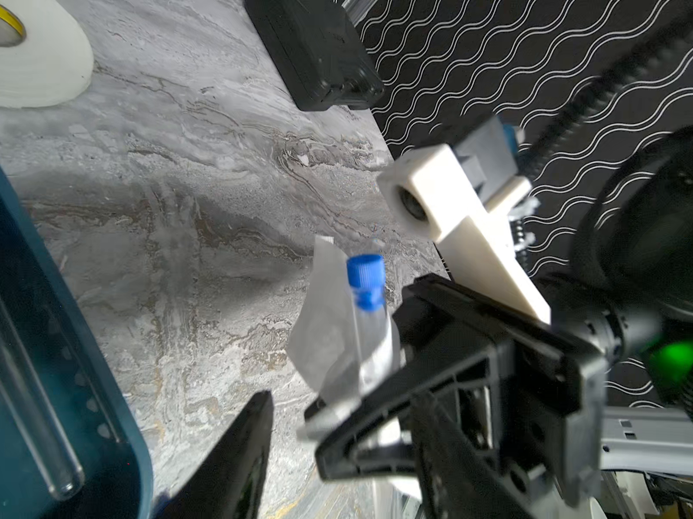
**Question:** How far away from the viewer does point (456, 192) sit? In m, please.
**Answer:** 0.113 metres.

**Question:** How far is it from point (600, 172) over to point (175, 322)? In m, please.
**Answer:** 0.663 metres.

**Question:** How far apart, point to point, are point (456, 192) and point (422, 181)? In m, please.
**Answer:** 0.015 metres.

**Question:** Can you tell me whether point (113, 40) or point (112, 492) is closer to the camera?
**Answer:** Point (112, 492).

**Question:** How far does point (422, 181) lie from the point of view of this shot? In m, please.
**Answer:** 0.108 metres.

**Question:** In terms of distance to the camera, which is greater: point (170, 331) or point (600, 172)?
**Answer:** Point (600, 172).

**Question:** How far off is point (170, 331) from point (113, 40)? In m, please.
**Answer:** 0.266 metres.

